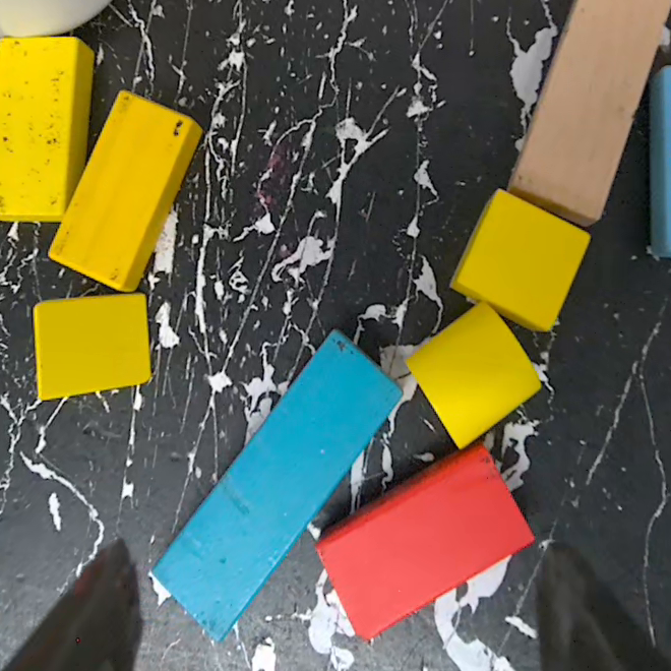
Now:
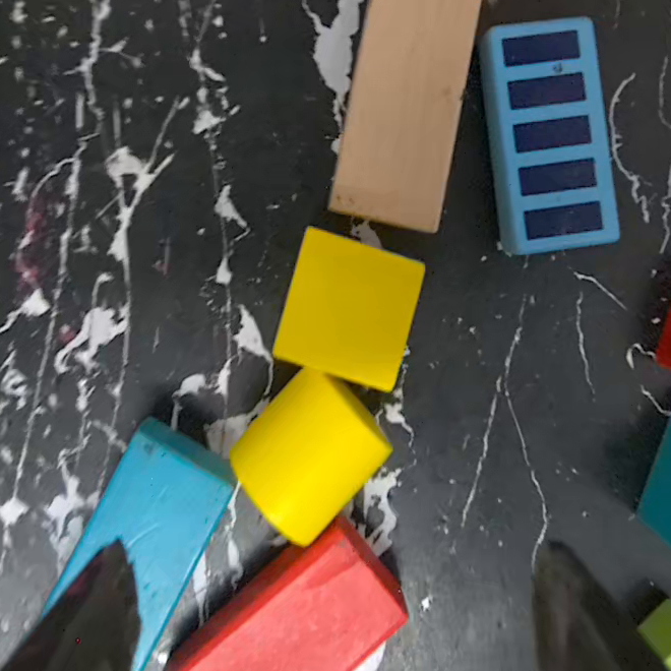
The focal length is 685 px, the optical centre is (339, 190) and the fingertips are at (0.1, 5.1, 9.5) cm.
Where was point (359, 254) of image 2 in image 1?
[537, 214]
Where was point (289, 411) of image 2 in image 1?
[461, 333]
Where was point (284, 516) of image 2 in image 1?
[451, 415]
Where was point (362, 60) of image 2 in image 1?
[550, 79]
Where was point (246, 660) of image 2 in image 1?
[387, 545]
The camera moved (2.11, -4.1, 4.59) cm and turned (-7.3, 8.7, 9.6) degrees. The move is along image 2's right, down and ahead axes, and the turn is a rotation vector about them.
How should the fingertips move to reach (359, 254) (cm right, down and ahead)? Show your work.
In image 1: (537, 214)
Lens distortion: small
Corrected for the turn = (537, 214) rotated by (7.3, -8.7, -9.6) degrees = (423, 103)
Disparity in y = 103 - 254 = -151 px
Pixels from centre = 103 - 190 = -87 px
Depth = (focal length × move down - pixels from centre × move ahead) / disparity = (685 × (-4.1) - (-87) × 4.59) / (-151) = (-2808.5 - (-399.33)) / (-151) = -2409.17 / (-151) = 16.0 cm
Right of the camera = (x - centre x) × depth / focal length = (359 - 339) × 16.0 / 685 = 0.5 cm
Down from the camera = (y - centre y) × depth / focal length = (254 - 190) × 16.0 / 685 = 1.5 cm
Offset = (right, down, depth) - fingertips = (0.5, 1.5, 16.0) - (0.1, 5.1, 9.5) = (0.4, -3.6, 6.5) cm
Between the fingers? no
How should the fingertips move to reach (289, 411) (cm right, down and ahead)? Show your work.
In image 1: (461, 333)
Lens distortion: small
Corrected for the turn = (461, 333) rotated by (7.3, -8.7, -9.6) degrees = (369, 229)
Disparity in y = 229 - 411 = -182 px
Pixels from centre = 229 - 190 = 39 px
Depth = (focal length × move down - pixels from centre × move ahead) / disparity = (685 × (-4.1) - 39 × 4.59) / (-182) = (-2808.5 - 179.01) / (-182) = -2987.51 / (-182) = 16.4 cm
Right of the camera ≈ -1.2 cm
Down from the camera ≈ 4.9 cm
Offset = (right, down, depth) - fingertips = (-1.2, 4.9, 16.4) - (0.1, 5.1, 9.5) = (-1.3, -0.2, 6.9) cm
Between the fingers? no
